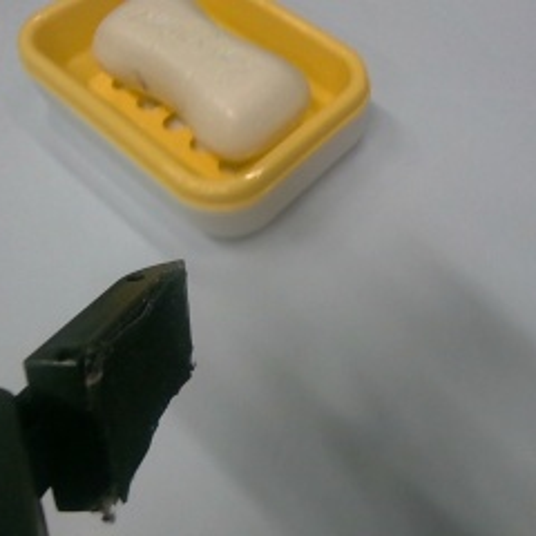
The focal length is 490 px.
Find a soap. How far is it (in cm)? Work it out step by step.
Pixel: (202, 72)
Endpoints: (174, 109), (227, 29)
Apparent span = sqrt((227 - 174)^2 + (109 - 29)^2) = 96 px
Real span: about 3.8 cm
Distance from the camera = focal length * real span / apparent span = 490 * 3.8 / 96 = 19.4 cm
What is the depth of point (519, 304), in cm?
18.9
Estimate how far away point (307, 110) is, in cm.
18.9
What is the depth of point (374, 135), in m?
0.224
